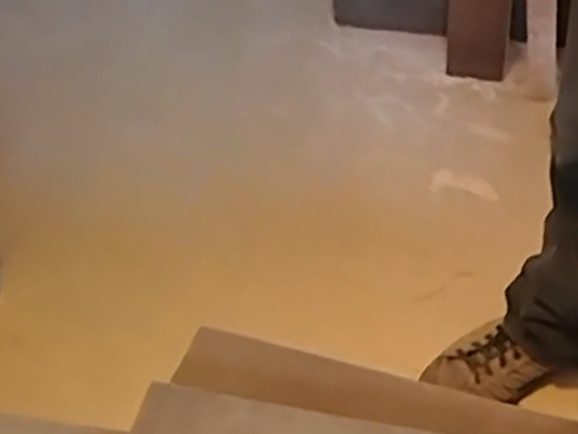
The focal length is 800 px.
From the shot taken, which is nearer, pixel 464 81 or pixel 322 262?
pixel 322 262

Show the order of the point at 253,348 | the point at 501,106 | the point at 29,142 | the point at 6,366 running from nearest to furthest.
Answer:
the point at 253,348 → the point at 6,366 → the point at 501,106 → the point at 29,142

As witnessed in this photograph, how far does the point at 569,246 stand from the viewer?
2.550 feet

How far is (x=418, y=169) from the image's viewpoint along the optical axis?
125.5 cm

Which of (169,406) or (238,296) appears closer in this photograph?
(169,406)

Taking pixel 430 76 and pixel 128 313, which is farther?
pixel 430 76

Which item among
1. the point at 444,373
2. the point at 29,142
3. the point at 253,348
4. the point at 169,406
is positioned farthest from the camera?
the point at 29,142

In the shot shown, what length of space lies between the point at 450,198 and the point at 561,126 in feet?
1.724

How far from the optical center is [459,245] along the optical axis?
113.8cm

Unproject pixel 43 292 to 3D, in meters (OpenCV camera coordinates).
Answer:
(-0.360, 0.116, 1.260)

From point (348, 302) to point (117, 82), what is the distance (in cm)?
83.5

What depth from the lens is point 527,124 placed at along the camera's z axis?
127.0cm

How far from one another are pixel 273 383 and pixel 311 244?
627 mm

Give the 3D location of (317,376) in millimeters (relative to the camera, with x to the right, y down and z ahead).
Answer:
(23, 125, 623)

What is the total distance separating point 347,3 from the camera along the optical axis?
59.00 inches

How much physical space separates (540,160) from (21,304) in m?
0.796

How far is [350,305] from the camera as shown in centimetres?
113.5

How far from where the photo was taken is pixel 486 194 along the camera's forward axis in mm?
1187

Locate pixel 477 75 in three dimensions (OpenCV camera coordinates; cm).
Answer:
(32.7, -24.3, 138.3)

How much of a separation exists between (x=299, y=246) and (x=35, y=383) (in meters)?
0.421

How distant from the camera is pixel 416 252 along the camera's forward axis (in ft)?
3.782

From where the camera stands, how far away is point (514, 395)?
0.908 metres

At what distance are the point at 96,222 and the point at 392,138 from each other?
0.527 metres
